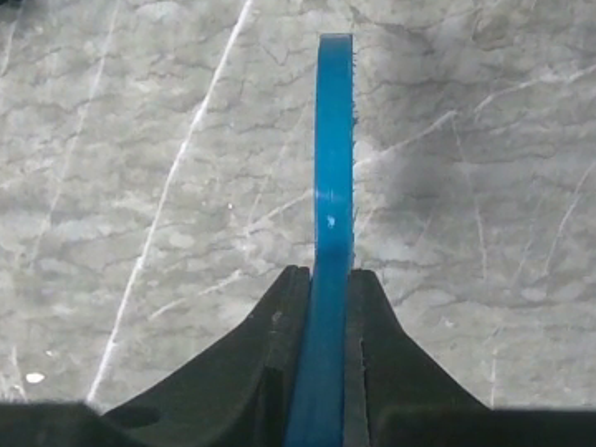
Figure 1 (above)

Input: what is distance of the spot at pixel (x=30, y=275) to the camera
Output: Roughly 309 millimetres.
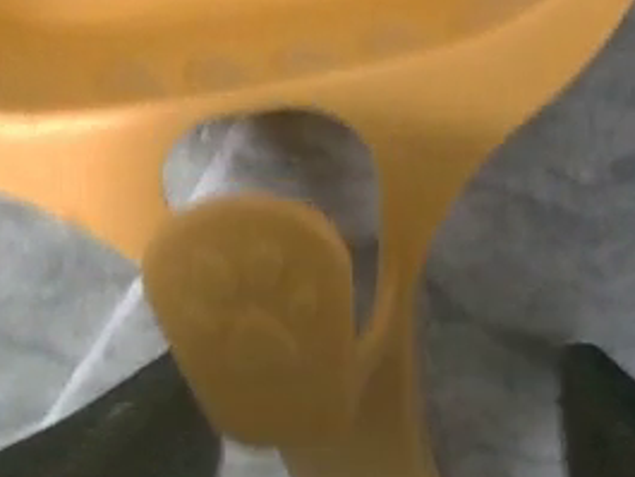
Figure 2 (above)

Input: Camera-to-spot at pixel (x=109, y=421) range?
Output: Roughly 114 millimetres.
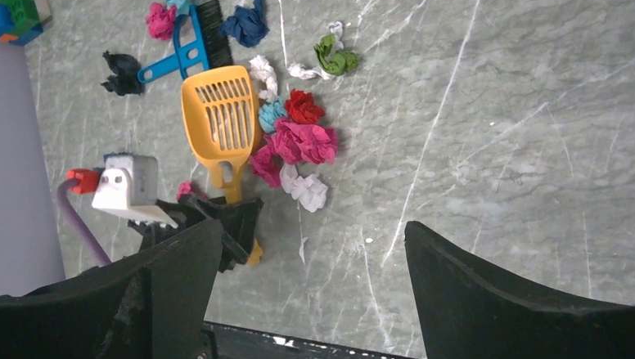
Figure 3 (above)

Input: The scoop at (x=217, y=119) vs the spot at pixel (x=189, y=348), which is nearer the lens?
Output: The spot at pixel (x=189, y=348).
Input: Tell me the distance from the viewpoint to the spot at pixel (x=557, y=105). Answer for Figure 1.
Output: Roughly 253 millimetres.
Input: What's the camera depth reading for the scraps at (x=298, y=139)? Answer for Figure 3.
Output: Roughly 377 millimetres.
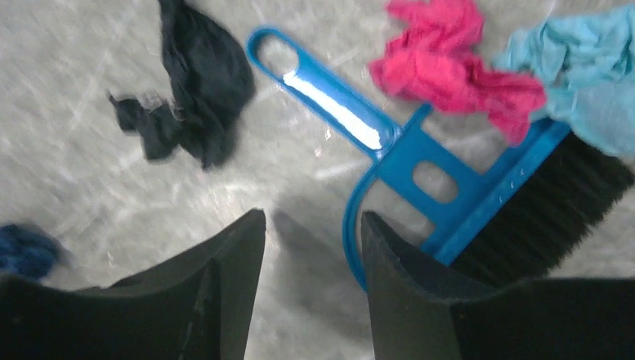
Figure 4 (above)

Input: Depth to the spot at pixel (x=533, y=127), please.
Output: Roughly 137 millimetres.
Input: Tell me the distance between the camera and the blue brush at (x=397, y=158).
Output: Roughly 149 millimetres.
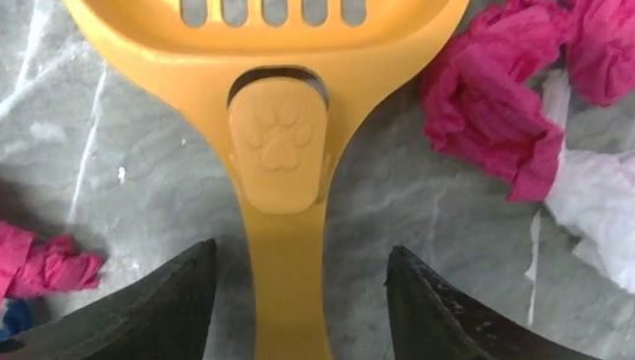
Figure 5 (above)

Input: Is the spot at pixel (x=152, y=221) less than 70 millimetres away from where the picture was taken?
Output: No.
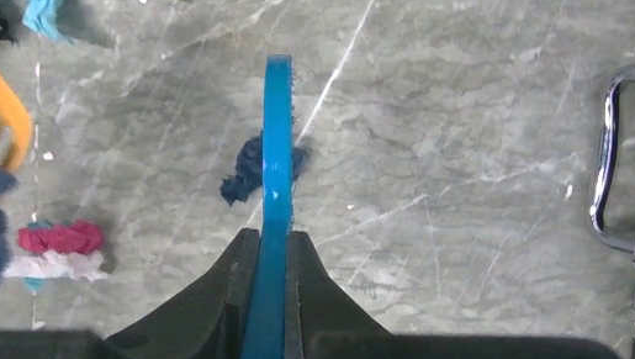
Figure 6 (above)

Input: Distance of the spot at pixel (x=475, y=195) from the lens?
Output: Roughly 328 millimetres.
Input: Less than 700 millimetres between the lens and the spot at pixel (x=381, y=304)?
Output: Yes.
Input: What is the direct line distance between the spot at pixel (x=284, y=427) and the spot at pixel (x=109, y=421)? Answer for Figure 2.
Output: Roughly 20 millimetres.
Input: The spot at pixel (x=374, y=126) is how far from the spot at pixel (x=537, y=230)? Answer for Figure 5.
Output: Roughly 62 millimetres.
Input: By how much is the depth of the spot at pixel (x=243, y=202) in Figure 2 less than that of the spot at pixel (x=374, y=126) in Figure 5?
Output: 54 millimetres.
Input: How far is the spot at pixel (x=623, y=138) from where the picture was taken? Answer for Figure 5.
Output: Roughly 159 millimetres.
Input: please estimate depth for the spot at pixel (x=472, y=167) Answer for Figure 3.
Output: Roughly 337 millimetres.
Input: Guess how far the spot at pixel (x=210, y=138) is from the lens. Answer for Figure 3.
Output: Roughly 464 millimetres.
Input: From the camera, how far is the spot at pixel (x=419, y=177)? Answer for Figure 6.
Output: Roughly 329 millimetres.
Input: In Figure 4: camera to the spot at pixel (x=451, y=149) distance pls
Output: Roughly 145 millimetres.
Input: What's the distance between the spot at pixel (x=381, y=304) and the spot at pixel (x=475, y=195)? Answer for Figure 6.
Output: Roughly 91 millimetres.
